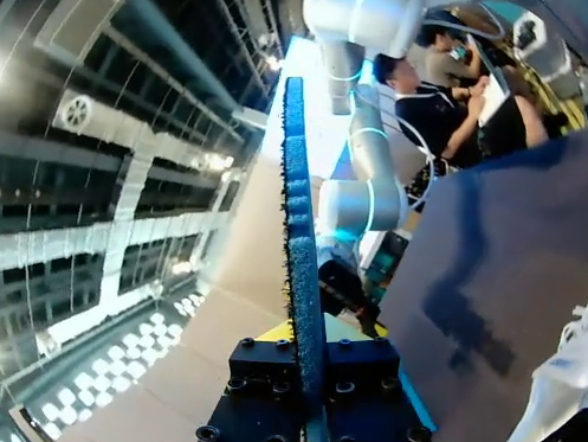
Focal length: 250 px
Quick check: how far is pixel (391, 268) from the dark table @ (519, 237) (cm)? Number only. 146.4
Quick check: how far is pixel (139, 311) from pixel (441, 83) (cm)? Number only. 766.0
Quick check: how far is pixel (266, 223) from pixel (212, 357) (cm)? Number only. 149.6
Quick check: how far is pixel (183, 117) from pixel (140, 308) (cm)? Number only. 501.7
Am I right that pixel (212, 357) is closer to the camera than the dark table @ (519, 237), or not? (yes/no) no
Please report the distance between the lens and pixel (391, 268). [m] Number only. 1.754
